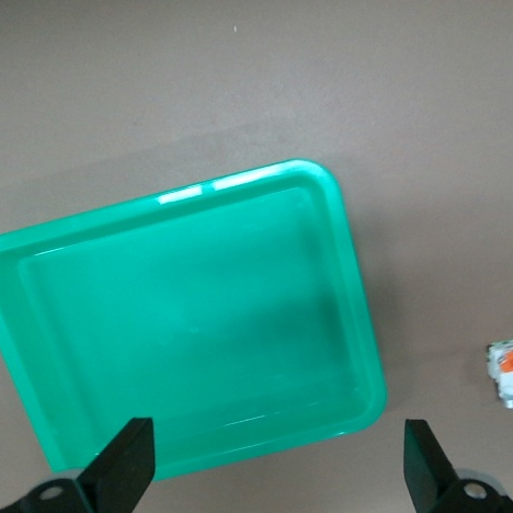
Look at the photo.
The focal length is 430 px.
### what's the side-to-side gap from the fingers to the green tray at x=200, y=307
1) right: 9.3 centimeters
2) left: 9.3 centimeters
2

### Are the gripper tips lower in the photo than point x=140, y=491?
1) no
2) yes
1

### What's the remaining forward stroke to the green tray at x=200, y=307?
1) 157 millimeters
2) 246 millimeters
2

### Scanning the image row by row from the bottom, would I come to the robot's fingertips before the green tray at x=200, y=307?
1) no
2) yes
2

